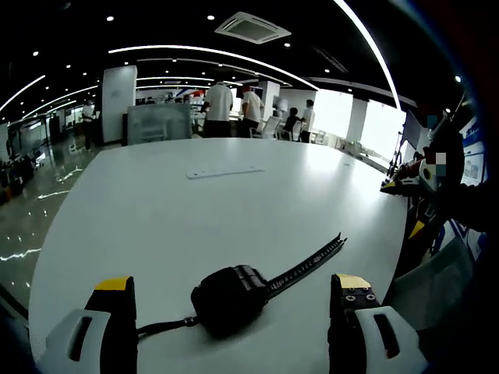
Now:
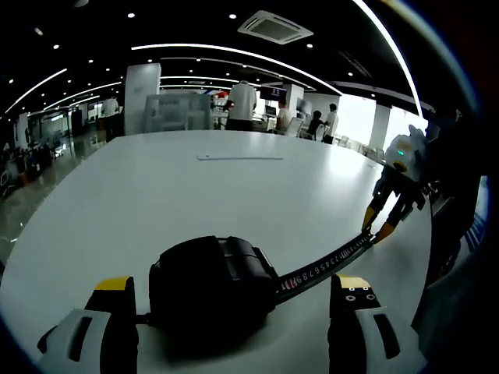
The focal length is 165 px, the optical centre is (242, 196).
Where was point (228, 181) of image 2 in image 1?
[219, 198]
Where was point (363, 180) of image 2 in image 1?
[340, 180]
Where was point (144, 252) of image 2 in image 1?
[165, 273]
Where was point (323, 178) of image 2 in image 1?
[301, 186]
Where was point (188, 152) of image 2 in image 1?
[176, 168]
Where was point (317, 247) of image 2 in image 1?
[299, 253]
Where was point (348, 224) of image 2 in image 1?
[324, 230]
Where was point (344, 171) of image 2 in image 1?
[322, 173]
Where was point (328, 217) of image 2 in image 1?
[307, 226]
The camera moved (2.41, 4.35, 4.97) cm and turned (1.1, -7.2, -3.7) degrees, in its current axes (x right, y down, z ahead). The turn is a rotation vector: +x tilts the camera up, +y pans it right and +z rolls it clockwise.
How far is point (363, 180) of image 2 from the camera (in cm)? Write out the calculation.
Same point in image 1: (340, 180)
Lens distortion: too large to triangulate
Depth by eye ≈ 49.3 cm
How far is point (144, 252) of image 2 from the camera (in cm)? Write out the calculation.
Same point in image 1: (165, 273)
Lens distortion: too large to triangulate
Depth by eye ≈ 16.2 cm
